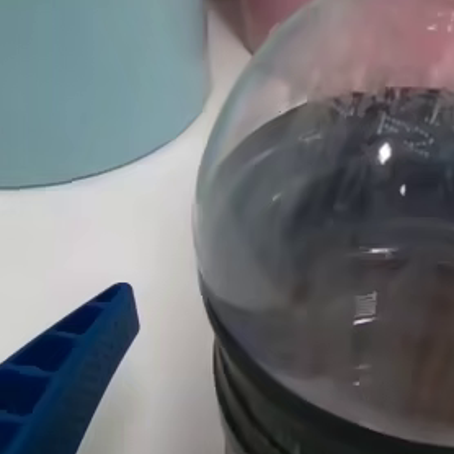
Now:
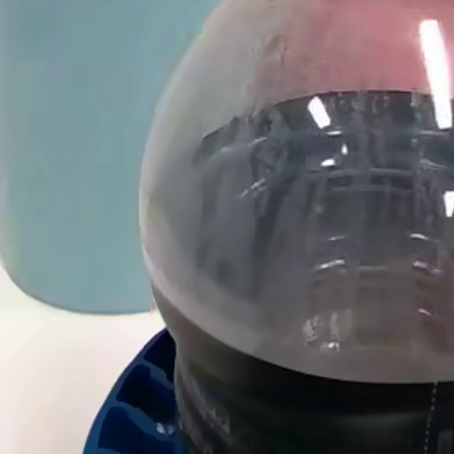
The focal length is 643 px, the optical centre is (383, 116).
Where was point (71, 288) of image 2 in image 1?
out of view
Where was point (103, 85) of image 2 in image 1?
out of view
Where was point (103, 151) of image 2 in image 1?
out of view
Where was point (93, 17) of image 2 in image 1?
out of view
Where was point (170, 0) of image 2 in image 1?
out of view
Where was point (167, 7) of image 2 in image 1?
out of view
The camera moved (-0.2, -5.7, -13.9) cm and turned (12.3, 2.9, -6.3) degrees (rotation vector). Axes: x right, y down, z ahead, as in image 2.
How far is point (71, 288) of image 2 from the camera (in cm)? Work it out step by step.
Match in image 1: out of view, so can't triangulate
Depth ≈ 38.2 cm
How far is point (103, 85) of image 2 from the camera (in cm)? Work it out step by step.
Match in image 1: out of view, so can't triangulate
Depth ≈ 33.1 cm
